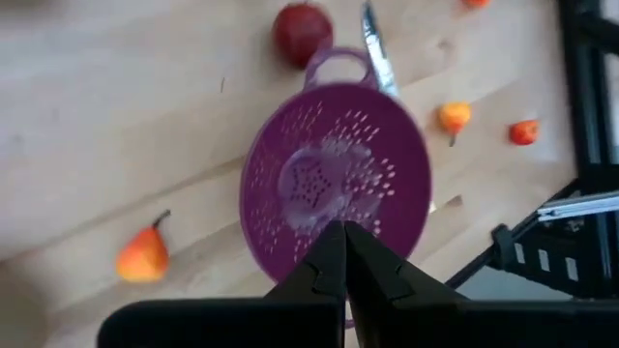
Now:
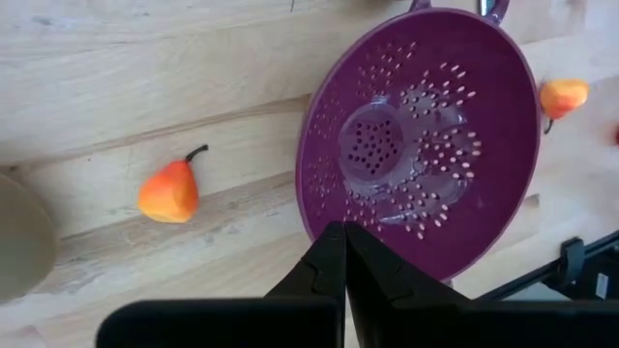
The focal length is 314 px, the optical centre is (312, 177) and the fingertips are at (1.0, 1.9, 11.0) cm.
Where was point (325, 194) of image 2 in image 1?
[276, 232]
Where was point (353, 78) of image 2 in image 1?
[279, 136]
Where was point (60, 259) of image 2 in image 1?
[51, 336]
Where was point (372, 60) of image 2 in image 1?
[291, 120]
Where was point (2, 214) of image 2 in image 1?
out of view
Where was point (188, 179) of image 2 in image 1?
[157, 242]
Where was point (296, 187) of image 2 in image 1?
[244, 233]
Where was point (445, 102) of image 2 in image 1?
[359, 139]
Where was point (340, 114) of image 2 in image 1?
[276, 165]
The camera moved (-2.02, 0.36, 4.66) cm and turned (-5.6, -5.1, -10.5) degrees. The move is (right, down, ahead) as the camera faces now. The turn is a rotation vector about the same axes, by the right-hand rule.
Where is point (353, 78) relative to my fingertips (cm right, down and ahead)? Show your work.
In image 1: (279, 136)
Lens distortion: small
Corrected for the turn = (279, 136) rotated by (5.6, 5.1, 10.5) degrees = (318, 102)
Shift in x = 318 - 353 = -35 px
Pixels from centre = 318 - 312 = 6 px
Depth = (focal length * move right - pixels from centre * move ahead) / shift = (314 * (-2.02) - 6 * 4.66) / (-35) = (-634.28 - 27.96) / (-35) = -662.24 / (-35) = 18.9 cm
Right of the camera = (x - centre x) * depth / focal length = (353 - 312) * 18.9 / 314 = 2.5 cm
Down from the camera = (y - centre y) * depth / focal length = (78 - 177) * 18.9 / 314 = -6.0 cm
From the fingertips = (right, down, depth) - fingertips = (2.5, -6.0, 18.9) - (1.0, 1.9, 11.0) = (1.5, -7.9, 7.9) cm
If I closed now, would that point be between the fingertips? no
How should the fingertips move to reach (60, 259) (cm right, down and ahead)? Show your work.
In image 1: (51, 336)
Lens distortion: small
Corrected for the turn = (51, 336) rotated by (5.6, 5.1, 10.5) degrees = (84, 248)
Shift in x = 84 - 60 = 24 px
Pixels from centre = 84 - 312 = -228 px
Depth = (focal length * move right - pixels from centre * move ahead) / shift = (314 * (-2.02) - (-228) * 4.66) / 24 = (-634.28 - (-1062.48)) / 24 = 428.2 / 24 = 17.8 cm
Right of the camera ≈ -14.5 cm
Down from the camera ≈ 4.7 cm
From the fingertips = (right, down, depth) - fingertips = (-14.5, 4.7, 17.8) - (1.0, 1.9, 11.0) = (-15.5, 2.8, 6.8) cm
If I closed now, would that point be between the fingertips? no
